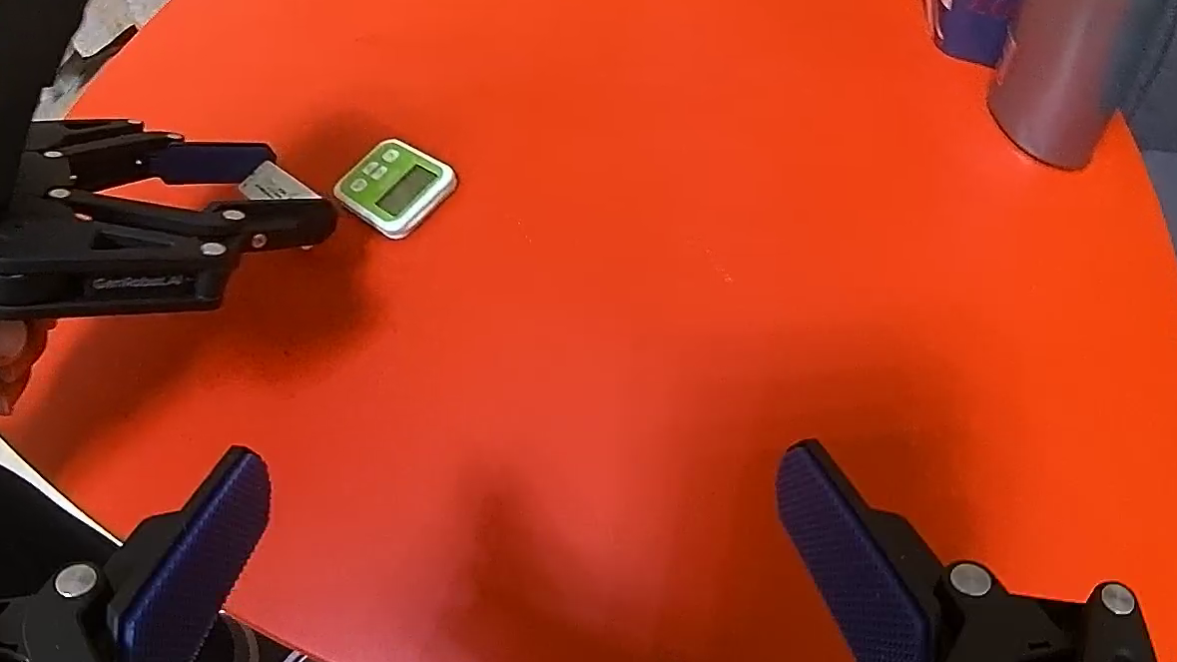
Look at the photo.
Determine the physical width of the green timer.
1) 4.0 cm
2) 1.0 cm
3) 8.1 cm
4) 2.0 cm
1
